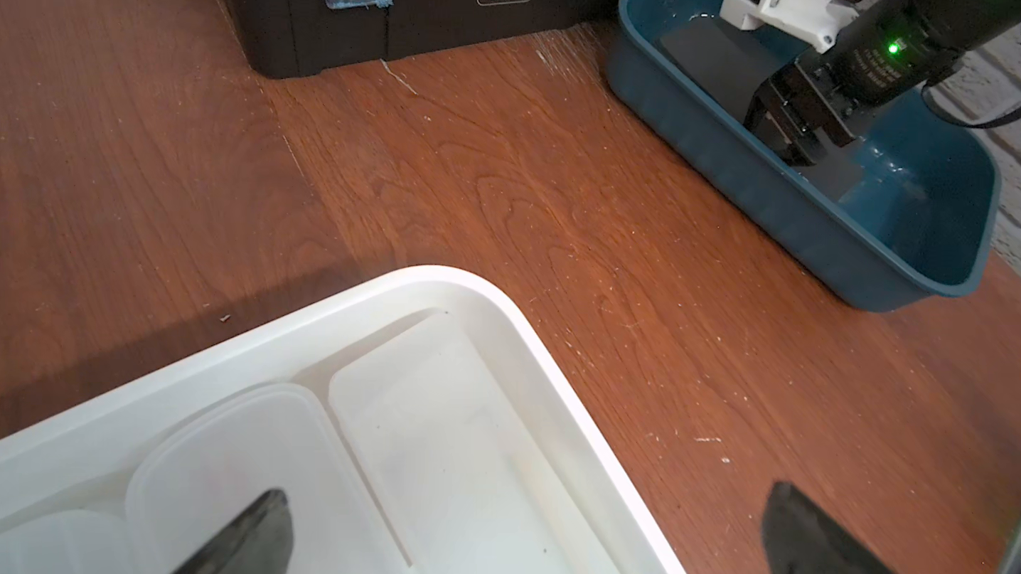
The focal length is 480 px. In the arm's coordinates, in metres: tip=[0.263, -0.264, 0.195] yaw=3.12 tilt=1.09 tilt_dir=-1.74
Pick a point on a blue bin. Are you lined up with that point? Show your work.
Blue bin: at (710, 144)
Spot straight below the gripper: (445, 546)
Offset right in the picture ≈ 0.196 m
Offset up in the picture ≈ 0.272 m
Picture right, in the arm's axes = (cos(yaw), sin(yaw)) = (cos(3.12), sin(3.12)) = (-1.000, 0.022)
Picture up, in the arm's axes = (-sin(yaw), cos(yaw)) = (-0.022, -1.000)
Move = offset right × picture right + offset up × picture up = 0.196 × (-1.000, 0.022) + 0.272 × (-0.022, -1.000) = (-0.202, -0.268) m
Target = tip + move = (0.263, -0.264) + (-0.202, -0.268) = (0.061, -0.532) m
Length of the move = √((-0.202)² + (-0.268)²) = 0.336 m
Lined up (within 0.02 m)? 0.336 ≥ 0.02, so no
